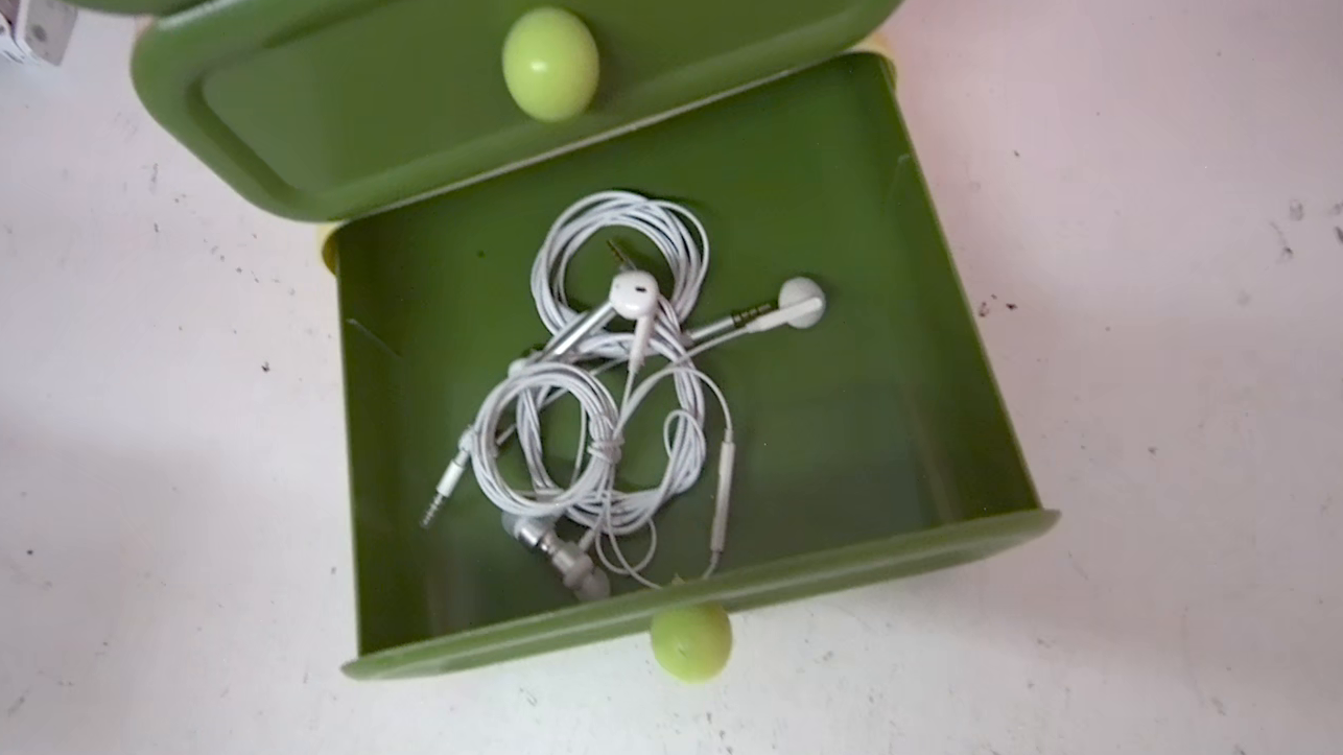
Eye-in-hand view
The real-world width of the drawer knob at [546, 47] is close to 0.023 metres.
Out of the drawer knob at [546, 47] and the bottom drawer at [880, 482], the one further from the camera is the bottom drawer.
